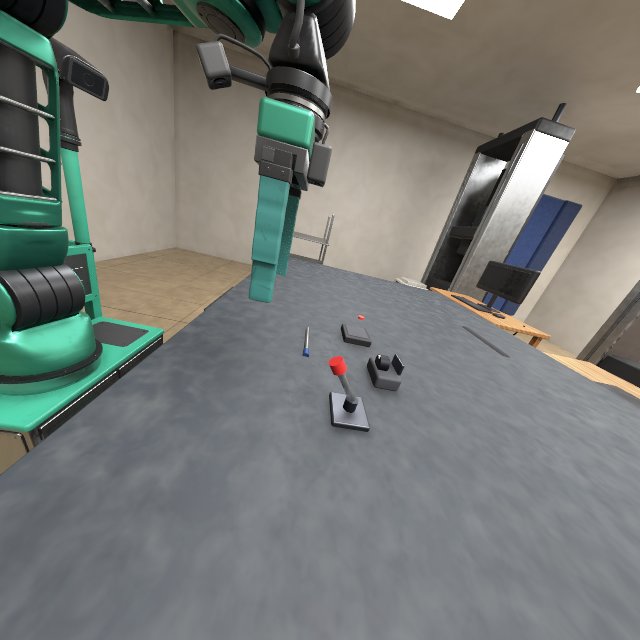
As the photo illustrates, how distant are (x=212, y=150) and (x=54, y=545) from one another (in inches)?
220.84

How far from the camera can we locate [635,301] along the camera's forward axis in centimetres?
212.1

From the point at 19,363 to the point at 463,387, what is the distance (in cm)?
106.6

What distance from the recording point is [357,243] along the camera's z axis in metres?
5.00

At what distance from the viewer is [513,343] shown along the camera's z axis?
4.223 feet

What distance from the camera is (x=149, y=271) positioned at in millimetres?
3292

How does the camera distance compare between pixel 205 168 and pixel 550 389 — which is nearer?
pixel 550 389

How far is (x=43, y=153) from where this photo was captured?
0.37 metres

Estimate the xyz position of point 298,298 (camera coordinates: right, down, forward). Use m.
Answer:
(-0.106, -0.106, 1.108)

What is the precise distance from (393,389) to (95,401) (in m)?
0.61

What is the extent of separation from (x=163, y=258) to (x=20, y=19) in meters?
4.49

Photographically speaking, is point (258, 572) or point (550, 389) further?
point (550, 389)

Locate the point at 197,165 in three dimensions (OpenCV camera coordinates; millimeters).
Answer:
(-2381, -3003, 4366)

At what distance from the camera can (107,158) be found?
3003mm

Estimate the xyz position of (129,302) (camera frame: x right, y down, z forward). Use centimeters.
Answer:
(-201.1, -18.5, 237.1)

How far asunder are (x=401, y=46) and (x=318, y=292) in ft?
12.44

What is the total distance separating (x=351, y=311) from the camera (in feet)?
3.67

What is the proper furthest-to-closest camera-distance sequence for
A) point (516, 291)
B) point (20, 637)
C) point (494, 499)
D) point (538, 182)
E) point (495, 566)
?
point (538, 182), point (516, 291), point (494, 499), point (495, 566), point (20, 637)

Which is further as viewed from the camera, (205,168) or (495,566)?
(205,168)

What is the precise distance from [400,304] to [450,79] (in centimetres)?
390.7

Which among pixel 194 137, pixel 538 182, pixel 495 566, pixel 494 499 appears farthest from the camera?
pixel 194 137

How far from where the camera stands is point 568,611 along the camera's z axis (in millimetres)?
278

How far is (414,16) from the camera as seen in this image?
95.60 inches
